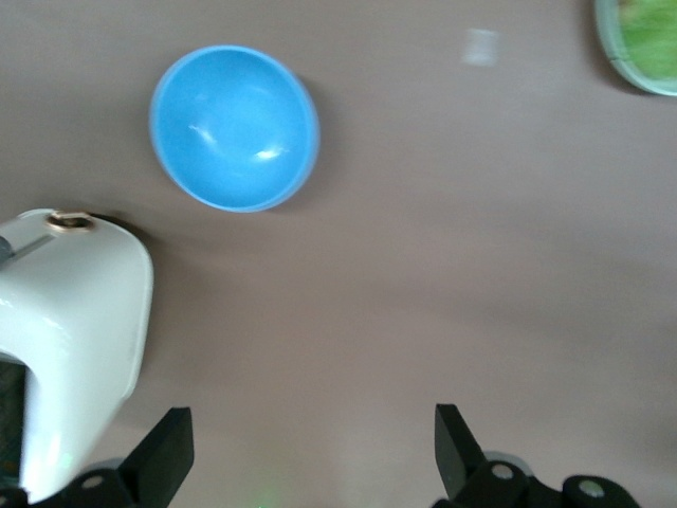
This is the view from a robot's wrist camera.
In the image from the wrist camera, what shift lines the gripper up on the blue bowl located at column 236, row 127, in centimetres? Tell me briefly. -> Go 9.0 centimetres to the left and 16.6 centimetres up.
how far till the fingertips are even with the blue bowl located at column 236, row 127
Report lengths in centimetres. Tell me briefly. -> Estimated 23.9 centimetres.
